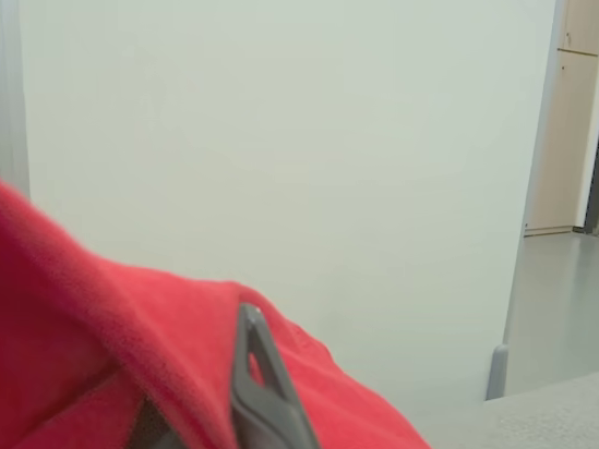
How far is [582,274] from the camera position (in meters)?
2.925

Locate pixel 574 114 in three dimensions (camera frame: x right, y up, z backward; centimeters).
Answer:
(169.5, 67.2, -373.8)

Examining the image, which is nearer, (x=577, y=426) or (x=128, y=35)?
(x=577, y=426)

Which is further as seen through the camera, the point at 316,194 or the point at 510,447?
the point at 316,194

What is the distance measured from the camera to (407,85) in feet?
3.040

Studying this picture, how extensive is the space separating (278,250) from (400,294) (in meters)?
0.282

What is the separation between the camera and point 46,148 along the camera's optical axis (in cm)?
62.5

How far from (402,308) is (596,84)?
3.388 meters

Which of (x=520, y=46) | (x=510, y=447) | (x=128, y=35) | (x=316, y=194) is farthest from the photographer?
(x=520, y=46)

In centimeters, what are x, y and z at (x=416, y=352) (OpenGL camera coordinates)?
(22.0, -24.8, -105.9)

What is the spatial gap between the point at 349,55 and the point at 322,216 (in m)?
0.245

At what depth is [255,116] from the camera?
0.781 meters

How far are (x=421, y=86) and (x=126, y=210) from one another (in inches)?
20.95

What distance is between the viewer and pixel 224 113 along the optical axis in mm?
753

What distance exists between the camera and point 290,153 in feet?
2.703

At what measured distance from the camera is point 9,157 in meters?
0.606

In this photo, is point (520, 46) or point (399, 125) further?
point (520, 46)

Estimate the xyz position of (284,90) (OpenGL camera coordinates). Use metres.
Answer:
(-0.024, 0.191, -0.800)

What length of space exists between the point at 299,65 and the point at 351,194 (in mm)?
221

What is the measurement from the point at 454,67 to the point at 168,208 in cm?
55.2

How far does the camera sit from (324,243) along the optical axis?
890 mm

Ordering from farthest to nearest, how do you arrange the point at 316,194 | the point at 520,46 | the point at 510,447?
the point at 520,46
the point at 316,194
the point at 510,447

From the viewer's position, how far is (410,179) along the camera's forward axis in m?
0.969
